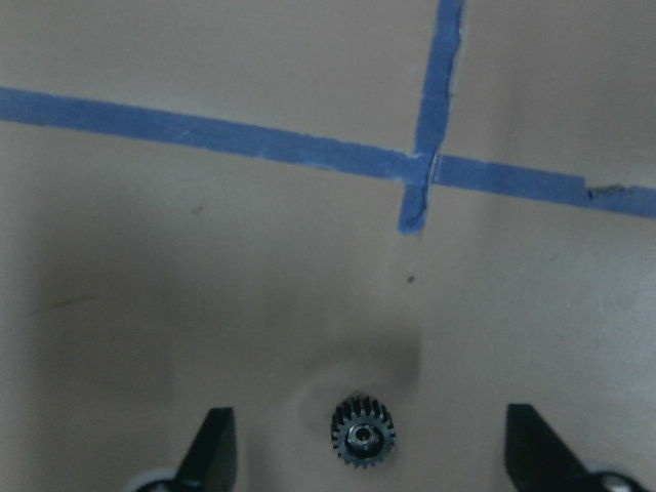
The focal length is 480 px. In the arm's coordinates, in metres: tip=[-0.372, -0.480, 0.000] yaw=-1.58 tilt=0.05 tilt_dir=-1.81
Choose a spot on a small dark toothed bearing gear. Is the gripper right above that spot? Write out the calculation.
Small dark toothed bearing gear: pixel (363, 435)
Spot straight below the gripper: (366, 415)
Gap right in the picture ≈ -0.001 m
Gap up in the picture ≈ -0.009 m
Picture right, in the arm's axes = (cos(yaw), sin(yaw)) = (cos(-1.58), sin(-1.58)) = (-0.009, -1.000)
Picture up, in the arm's axes = (-sin(yaw), cos(yaw)) = (1.000, -0.009)
Move = gap right × picture right + gap up × picture up = -0.001 × (-0.009, -1.000) + (-0.009) × (1.000, -0.009) = (-0.009, 0.001) m
Goal = tip + move = (-0.372, -0.480) + (-0.009, 0.001) = (-0.381, -0.479) m
Length of the move = √((-0.009)² + 0.001²) = 0.009 m
Lined up (within 0.02 m)? 0.009 < 0.02, so yes
